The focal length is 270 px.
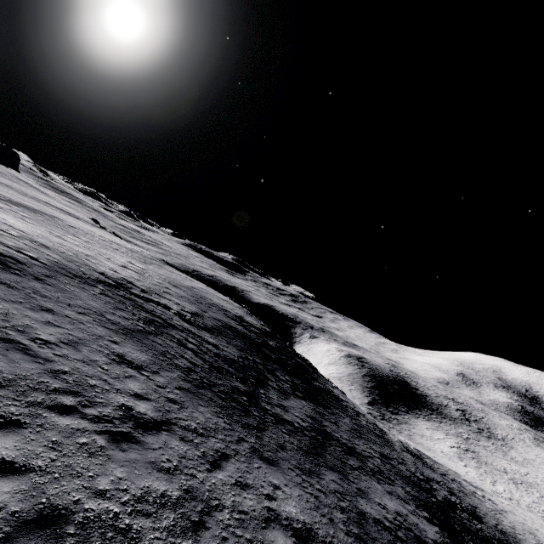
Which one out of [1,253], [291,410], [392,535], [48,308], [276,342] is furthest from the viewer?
[276,342]

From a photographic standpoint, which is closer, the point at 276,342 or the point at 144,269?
the point at 144,269

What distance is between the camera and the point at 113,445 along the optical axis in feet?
21.6

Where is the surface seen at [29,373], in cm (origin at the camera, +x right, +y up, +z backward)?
(-625, -261, -700)

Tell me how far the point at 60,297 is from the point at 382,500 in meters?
18.4

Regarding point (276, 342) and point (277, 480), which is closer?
point (277, 480)

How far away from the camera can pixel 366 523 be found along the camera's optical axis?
1101 cm

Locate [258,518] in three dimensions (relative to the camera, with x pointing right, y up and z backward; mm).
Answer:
(-363, -6771, -7484)

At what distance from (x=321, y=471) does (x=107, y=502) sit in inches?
395

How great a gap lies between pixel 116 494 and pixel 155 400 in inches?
146

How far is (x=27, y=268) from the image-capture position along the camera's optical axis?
1247 centimetres

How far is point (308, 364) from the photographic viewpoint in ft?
114

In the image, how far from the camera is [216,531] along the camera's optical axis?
629cm

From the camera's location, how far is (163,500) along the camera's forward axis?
6.15 metres

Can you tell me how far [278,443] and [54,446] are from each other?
29.3 feet

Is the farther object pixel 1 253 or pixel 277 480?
pixel 1 253

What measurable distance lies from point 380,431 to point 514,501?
124 ft

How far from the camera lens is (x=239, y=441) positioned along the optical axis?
1025 cm

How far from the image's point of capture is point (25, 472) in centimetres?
493

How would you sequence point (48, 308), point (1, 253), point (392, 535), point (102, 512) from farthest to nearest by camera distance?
point (1, 253)
point (392, 535)
point (48, 308)
point (102, 512)

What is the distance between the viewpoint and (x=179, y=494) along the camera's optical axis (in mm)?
6555

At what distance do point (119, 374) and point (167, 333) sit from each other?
5.75 meters

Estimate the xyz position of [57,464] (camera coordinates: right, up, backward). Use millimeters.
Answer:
(-4247, -3810, -5383)
